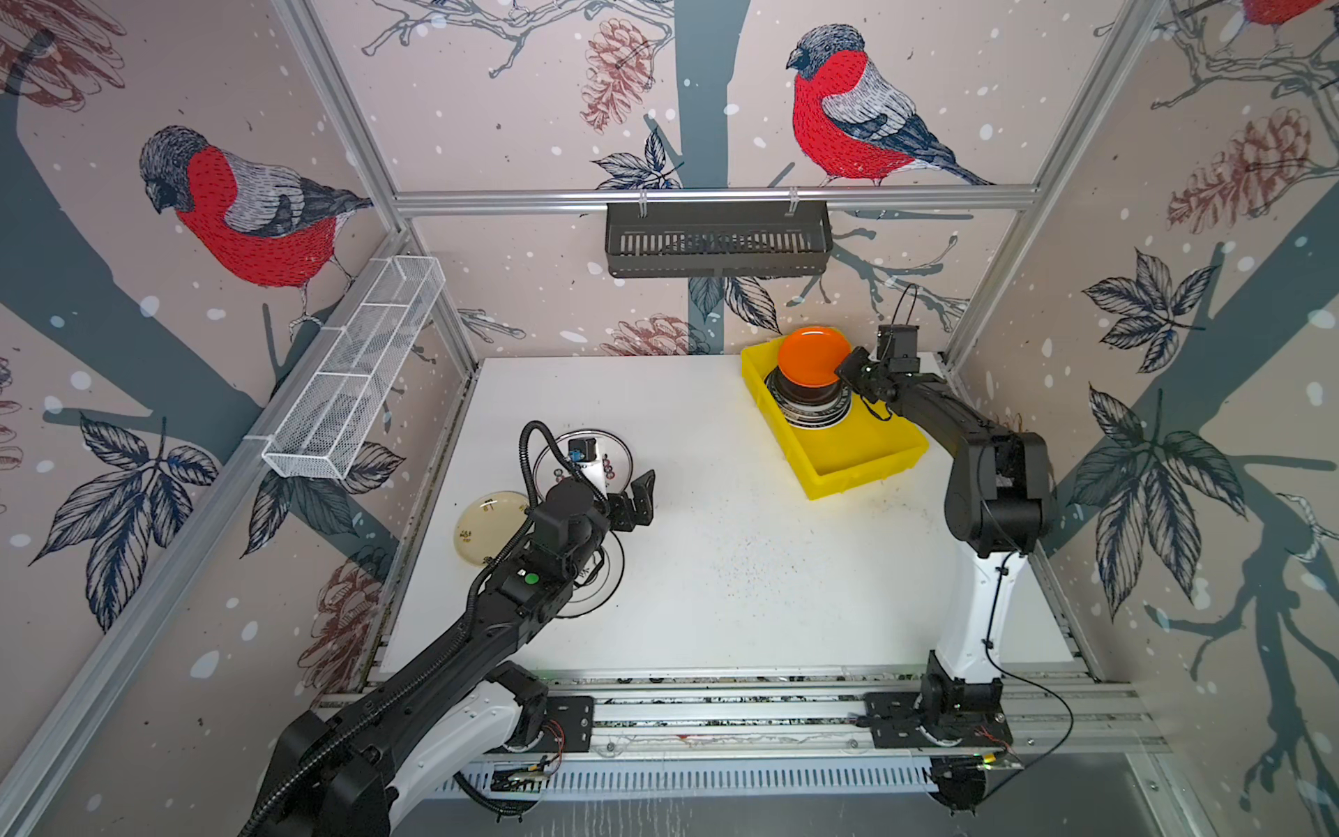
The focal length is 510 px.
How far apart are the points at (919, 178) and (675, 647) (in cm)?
95.6
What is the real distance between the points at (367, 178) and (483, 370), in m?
0.48
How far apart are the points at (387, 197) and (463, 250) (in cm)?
16.6
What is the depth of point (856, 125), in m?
0.90
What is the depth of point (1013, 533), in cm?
57.3
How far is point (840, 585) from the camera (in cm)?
89.5
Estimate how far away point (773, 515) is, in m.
0.97
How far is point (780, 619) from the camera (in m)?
0.85
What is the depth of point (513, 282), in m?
1.13
